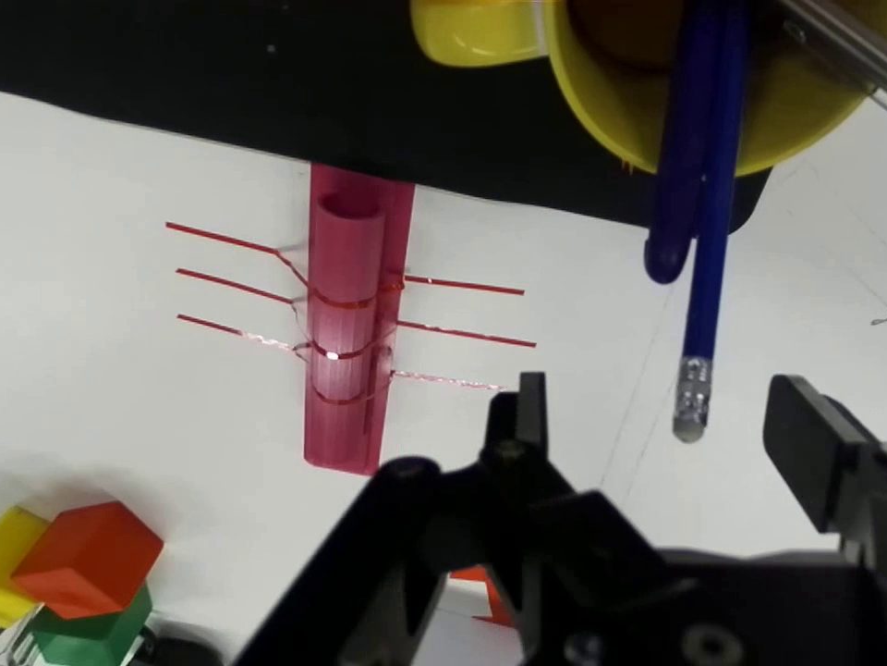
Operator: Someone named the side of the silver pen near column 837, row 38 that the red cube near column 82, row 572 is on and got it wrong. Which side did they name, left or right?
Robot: right
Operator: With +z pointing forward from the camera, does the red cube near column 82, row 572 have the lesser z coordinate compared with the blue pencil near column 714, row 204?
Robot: no
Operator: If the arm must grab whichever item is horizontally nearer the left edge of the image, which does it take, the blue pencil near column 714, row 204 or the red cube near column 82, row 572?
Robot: the red cube
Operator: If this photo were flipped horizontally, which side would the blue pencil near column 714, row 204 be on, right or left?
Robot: left
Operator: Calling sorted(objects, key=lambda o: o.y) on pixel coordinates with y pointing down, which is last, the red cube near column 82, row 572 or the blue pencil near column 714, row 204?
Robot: the red cube
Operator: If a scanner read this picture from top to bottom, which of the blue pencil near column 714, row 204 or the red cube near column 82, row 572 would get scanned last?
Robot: the red cube
